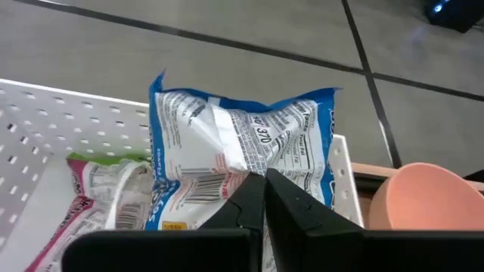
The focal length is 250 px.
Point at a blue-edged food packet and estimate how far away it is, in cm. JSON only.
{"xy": [222, 138], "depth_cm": 11.0}
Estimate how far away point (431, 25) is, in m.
2.78
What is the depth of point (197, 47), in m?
1.75
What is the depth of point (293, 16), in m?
2.25
